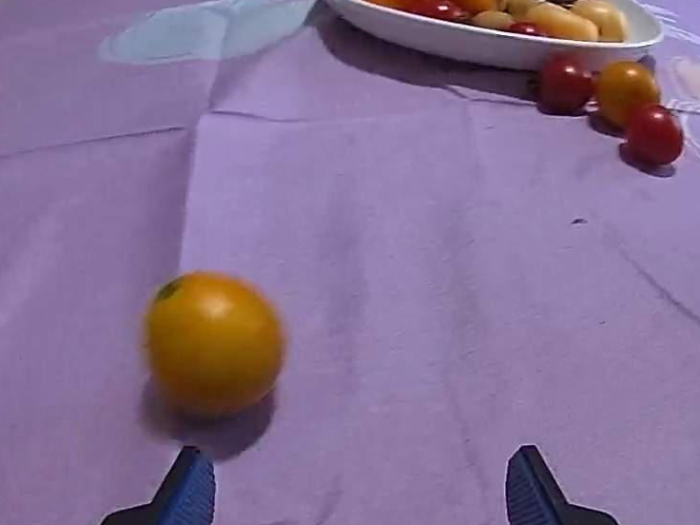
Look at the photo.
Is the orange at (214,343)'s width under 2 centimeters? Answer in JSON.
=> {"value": false}
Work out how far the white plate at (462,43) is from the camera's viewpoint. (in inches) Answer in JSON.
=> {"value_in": 11.5}
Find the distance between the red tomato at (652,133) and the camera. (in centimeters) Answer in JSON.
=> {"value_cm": 24.1}
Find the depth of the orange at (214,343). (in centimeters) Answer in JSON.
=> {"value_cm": 13.3}
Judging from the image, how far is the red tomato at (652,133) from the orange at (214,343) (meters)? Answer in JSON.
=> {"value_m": 0.220}
